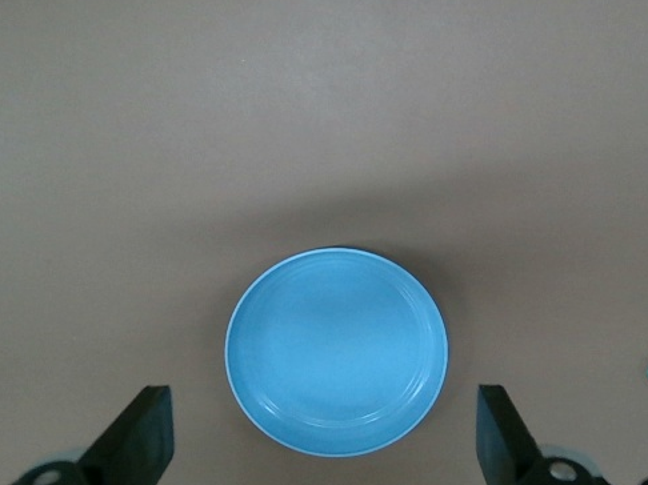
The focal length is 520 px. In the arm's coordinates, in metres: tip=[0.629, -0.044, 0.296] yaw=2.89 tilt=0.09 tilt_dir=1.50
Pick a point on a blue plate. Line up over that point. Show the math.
Blue plate: pixel (335, 349)
Going straight down, the gripper lands at: (341, 211)
Error right in the image ≈ -0.009 m
Error up in the image ≈ -0.127 m
Image right, in the arm's axes = (cos(yaw), sin(yaw)) = (cos(2.89), sin(2.89)) = (-0.969, 0.249)
Image up, in the arm's axes = (-sin(yaw), cos(yaw)) = (-0.249, -0.969)
Move = error right · image right + error up · image up = -0.009 · (-0.969, 0.249) + (-0.127) · (-0.249, -0.969) = (0.040, 0.121) m
New position = tip + move = (0.629, -0.044) + (0.040, 0.121) = (0.669, 0.077) m
Length of the move = √(0.040² + 0.121²) = 0.127 m
Lined up before the move (within 0.02 m)? 0.127 ≥ 0.02, so no
